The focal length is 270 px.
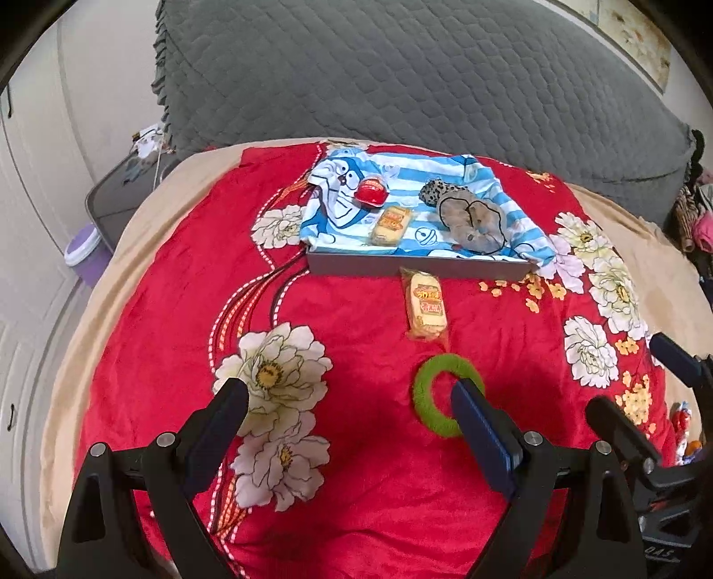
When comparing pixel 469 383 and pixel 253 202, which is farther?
pixel 253 202

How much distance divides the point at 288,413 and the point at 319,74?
2.352ft

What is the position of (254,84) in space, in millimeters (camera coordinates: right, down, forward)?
(-251, -562, 500)

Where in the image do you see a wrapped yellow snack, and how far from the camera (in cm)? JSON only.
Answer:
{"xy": [427, 305], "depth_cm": 29.3}

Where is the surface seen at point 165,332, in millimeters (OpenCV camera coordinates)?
(-223, 32, 273)

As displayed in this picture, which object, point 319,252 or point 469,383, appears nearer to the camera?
point 469,383

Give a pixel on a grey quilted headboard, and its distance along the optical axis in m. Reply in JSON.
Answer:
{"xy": [424, 76], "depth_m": 0.492}

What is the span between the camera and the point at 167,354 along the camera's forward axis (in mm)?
256

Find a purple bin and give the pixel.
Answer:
(87, 252)

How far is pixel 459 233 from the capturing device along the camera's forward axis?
1.156 ft

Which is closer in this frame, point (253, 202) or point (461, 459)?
point (461, 459)

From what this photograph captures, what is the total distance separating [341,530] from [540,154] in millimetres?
961

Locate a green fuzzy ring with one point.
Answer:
(428, 392)

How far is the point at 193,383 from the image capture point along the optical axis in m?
0.242

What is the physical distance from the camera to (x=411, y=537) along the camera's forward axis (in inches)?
6.63

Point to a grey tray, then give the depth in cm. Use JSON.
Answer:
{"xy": [399, 262], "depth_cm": 32.7}

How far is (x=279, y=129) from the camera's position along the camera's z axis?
0.601 meters

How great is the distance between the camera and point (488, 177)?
1.342ft

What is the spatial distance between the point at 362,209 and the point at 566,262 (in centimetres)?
36.0

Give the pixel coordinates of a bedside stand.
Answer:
[120,196]

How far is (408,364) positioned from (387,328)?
4.8 cm

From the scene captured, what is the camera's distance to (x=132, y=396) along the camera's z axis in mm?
216

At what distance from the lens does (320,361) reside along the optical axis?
27.7 cm
